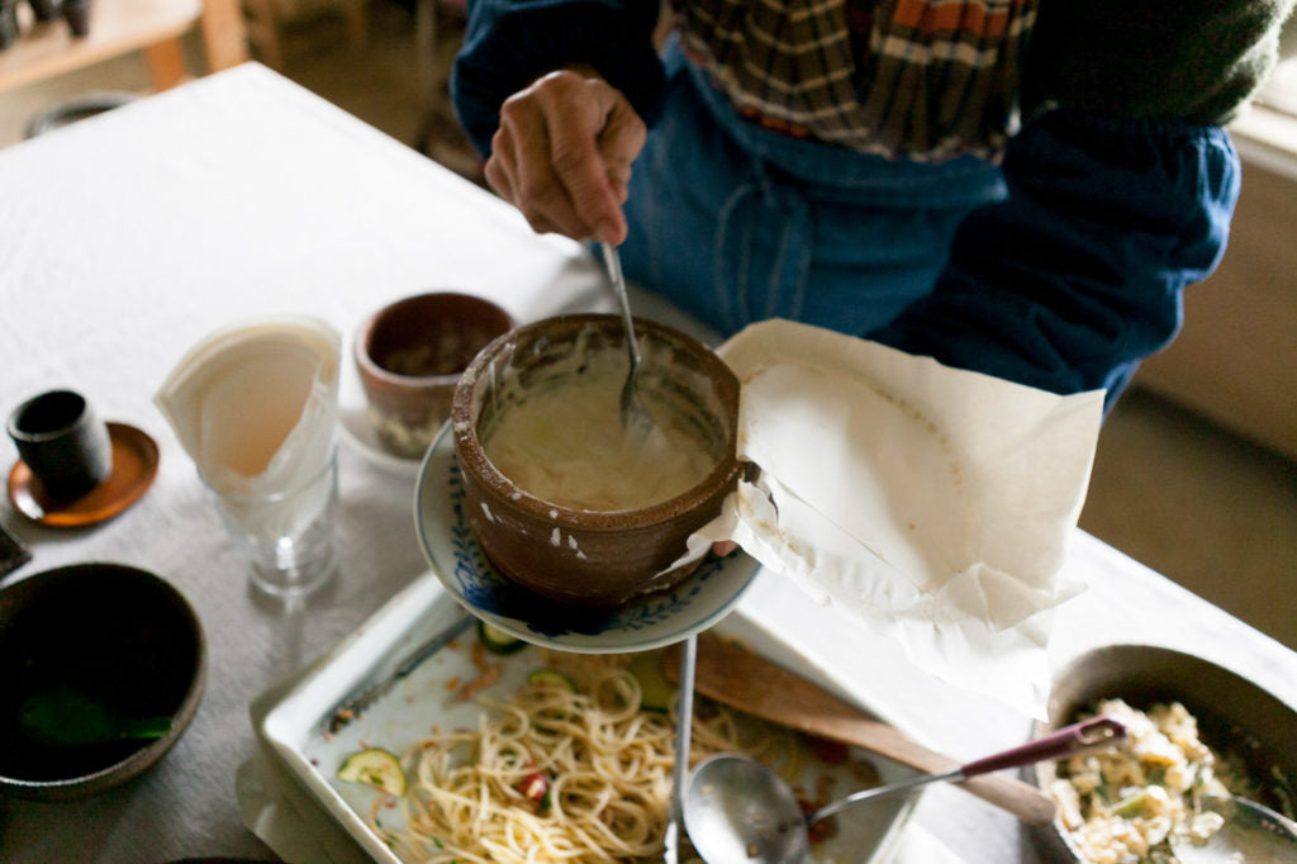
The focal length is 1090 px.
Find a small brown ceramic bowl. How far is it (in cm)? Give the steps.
Location: (589, 533)
Edge pixels: (557, 598), (639, 321)
Span in the image = sqrt((639 - 557)**2 + (598 - 321)**2) = 289 px
Real span ~ 14.3 cm
Distance from the camera = focal length * real span / span in the image = 1090 * 14.3 / 289 = 53.9 cm
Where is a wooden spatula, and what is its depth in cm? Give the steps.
Location: (835, 718)
Edge pixels: (668, 653), (1054, 816)
Span in the image = sqrt((1054 - 668)**2 + (816 - 653)**2) = 419 px
Real span ~ 24.0 cm
Distance from the camera = focal length * real span / span in the image = 1090 * 24.0 / 419 = 62.4 cm
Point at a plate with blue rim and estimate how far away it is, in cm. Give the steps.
Location: (550, 612)
Edge pixels: (416, 530), (706, 628)
Span in the image = sqrt((706 - 416)**2 + (628 - 530)**2) = 306 px
Real span ~ 15.6 cm
Distance from the camera = focal length * real span / span in the image = 1090 * 15.6 / 306 = 55.6 cm
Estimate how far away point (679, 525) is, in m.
0.507
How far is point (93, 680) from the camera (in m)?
0.607
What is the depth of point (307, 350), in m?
0.659
